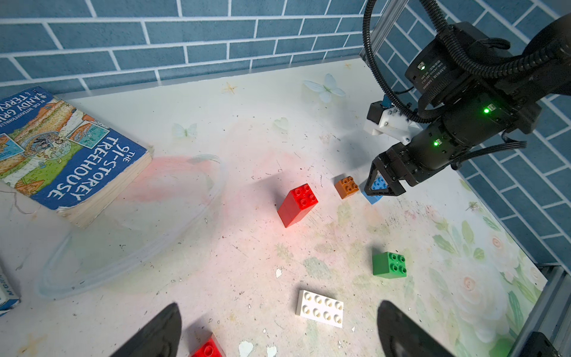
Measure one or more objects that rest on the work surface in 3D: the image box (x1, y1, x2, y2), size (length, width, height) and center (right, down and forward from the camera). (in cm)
red toy brick: [278, 184, 318, 228]; [3.4, 3.4, 8.1]; [1.5, 4.6, 31.1] cm
white toy brick: [296, 290, 344, 328]; [6.6, 3.1, 2.4]; [4.8, 17.6, 28.1] cm
green toy brick: [373, 252, 407, 279]; [3.5, 3.3, 4.2]; [17.1, 13.8, 33.2] cm

